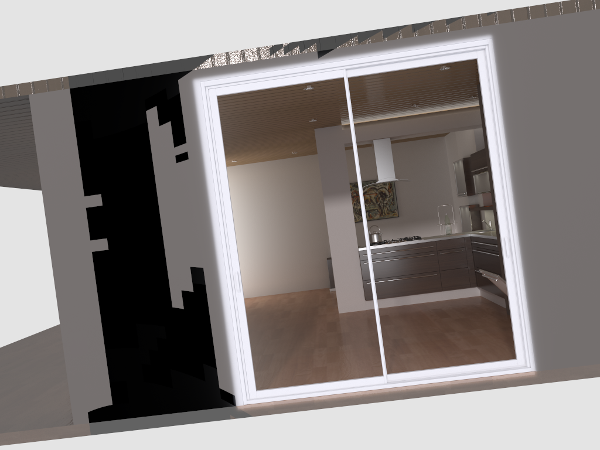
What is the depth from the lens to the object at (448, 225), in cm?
775.8
